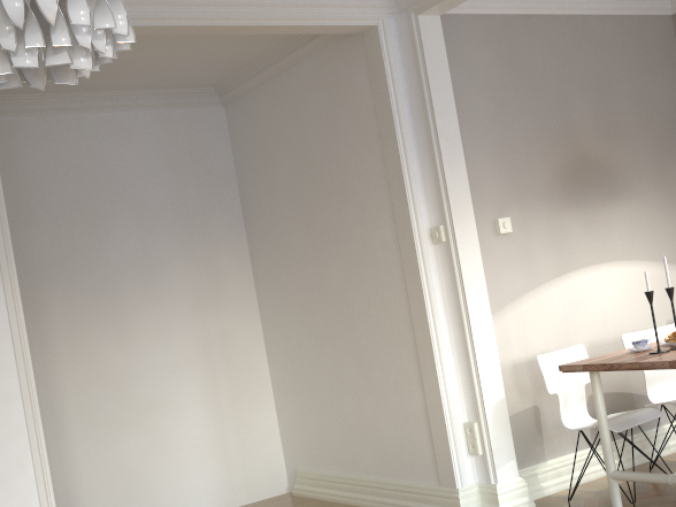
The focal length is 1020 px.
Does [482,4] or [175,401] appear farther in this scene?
[175,401]

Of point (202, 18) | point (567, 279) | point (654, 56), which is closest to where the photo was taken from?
point (202, 18)

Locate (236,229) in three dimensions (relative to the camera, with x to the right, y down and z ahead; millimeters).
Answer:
(-689, -163, 6964)

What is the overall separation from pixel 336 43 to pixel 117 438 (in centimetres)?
278

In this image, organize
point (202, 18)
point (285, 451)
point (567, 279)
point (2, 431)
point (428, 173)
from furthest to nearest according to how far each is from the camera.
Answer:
point (285, 451) > point (567, 279) > point (428, 173) > point (202, 18) > point (2, 431)

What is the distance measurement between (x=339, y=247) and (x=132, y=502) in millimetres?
2094

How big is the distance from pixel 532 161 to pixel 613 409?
4.96 ft

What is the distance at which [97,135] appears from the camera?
258 inches

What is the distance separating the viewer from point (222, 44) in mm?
5880

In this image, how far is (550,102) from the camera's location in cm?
587

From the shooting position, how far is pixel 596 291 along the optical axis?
5869 millimetres

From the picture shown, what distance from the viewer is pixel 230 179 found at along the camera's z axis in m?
6.99

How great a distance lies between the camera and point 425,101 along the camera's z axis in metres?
5.27

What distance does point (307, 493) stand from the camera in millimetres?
6603

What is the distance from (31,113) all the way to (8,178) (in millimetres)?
438

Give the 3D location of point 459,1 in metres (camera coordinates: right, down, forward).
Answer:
(0.61, -1.26, 5.13)

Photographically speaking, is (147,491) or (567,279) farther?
(147,491)

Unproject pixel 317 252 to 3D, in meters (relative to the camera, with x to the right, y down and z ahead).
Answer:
(-0.12, -0.01, 6.18)

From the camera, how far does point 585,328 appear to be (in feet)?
19.0

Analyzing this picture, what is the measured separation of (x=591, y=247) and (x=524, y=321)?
68cm

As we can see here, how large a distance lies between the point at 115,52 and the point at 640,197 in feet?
15.6

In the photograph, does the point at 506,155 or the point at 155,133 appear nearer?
the point at 506,155

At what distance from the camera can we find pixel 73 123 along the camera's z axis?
6.50 meters
